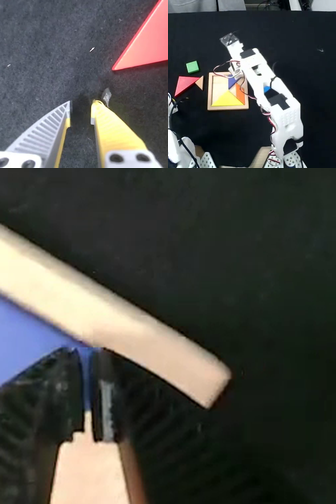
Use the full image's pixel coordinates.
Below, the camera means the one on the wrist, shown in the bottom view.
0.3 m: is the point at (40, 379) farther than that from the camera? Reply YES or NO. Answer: NO
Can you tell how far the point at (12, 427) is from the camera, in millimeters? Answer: 103 mm or so.
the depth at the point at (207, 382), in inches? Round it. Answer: 5 in.
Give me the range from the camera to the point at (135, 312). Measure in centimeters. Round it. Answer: 14 cm from the camera.
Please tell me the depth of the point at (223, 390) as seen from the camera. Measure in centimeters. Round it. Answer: Its depth is about 14 cm.
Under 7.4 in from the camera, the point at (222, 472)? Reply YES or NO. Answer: YES
